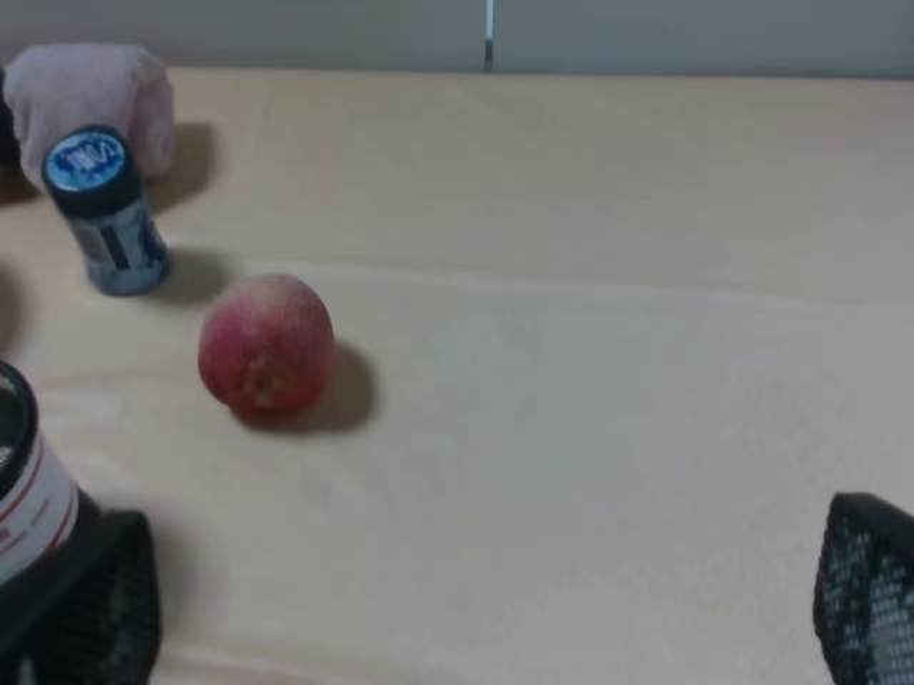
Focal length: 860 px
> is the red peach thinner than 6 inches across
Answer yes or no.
Yes.
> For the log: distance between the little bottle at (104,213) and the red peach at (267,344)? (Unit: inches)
5.2 inches.
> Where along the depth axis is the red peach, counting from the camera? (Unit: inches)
16.3 inches.
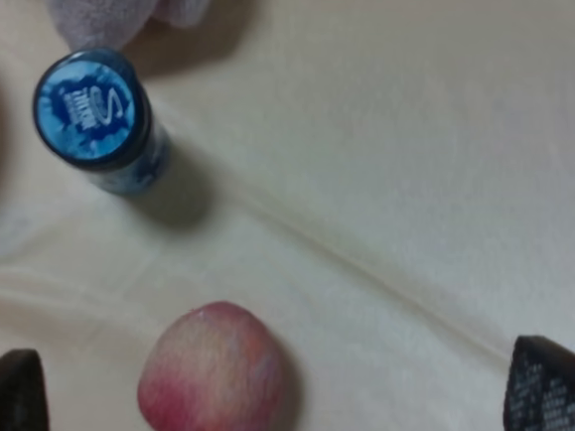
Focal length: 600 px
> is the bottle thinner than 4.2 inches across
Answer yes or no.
Yes.
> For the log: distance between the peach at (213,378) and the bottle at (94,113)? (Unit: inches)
4.9 inches.
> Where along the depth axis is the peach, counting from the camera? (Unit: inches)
10.4 inches.
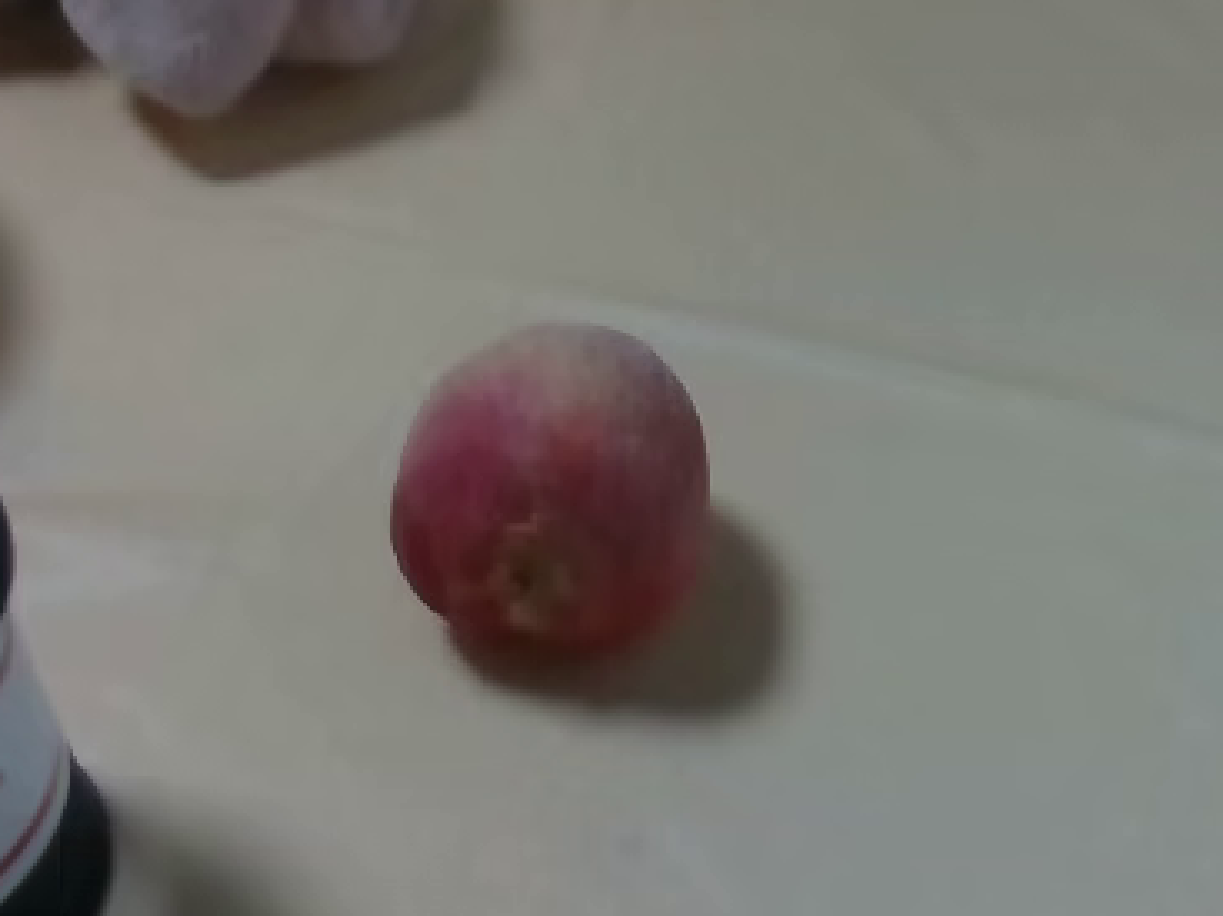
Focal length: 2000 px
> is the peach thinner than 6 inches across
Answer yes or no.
Yes.
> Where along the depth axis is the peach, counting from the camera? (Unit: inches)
16.4 inches.
